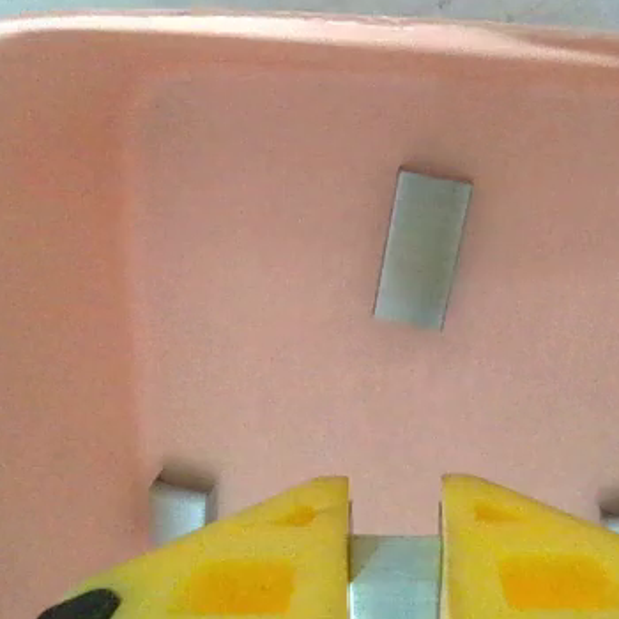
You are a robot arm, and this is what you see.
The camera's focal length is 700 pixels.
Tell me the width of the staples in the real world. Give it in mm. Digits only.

12

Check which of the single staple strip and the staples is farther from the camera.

staples

